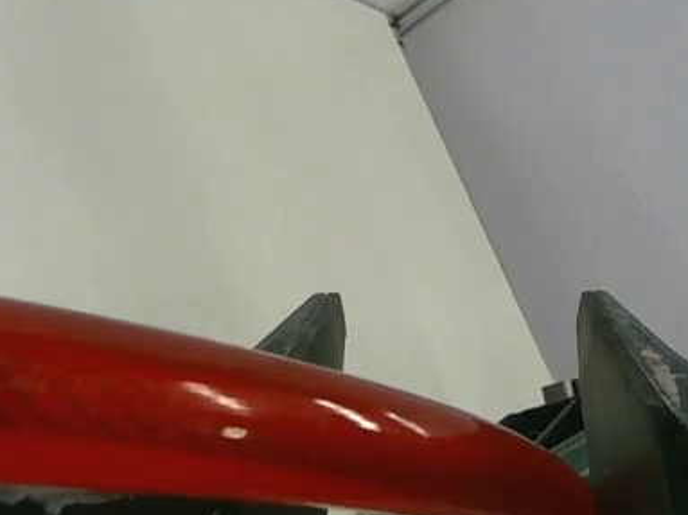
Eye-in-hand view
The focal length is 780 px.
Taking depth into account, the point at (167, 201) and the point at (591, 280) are 544 millimeters apart.
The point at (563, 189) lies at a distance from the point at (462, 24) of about 264 millimeters.
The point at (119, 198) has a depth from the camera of 505 millimeters.
